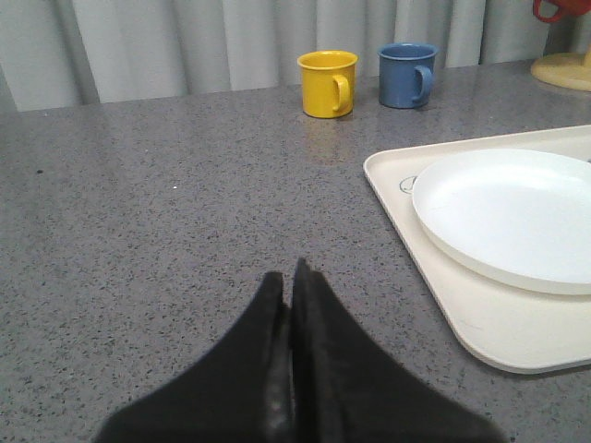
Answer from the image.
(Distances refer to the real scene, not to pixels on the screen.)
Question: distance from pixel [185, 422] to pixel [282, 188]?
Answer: That's roughly 0.389 meters.

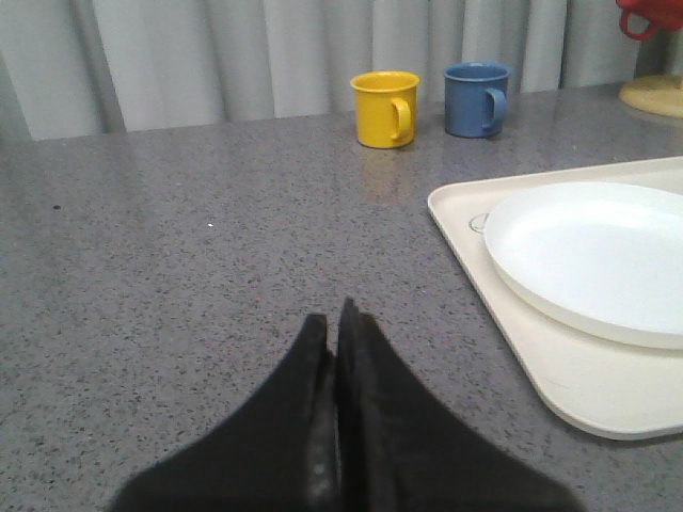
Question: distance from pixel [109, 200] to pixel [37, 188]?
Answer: That's roughly 0.097 meters.

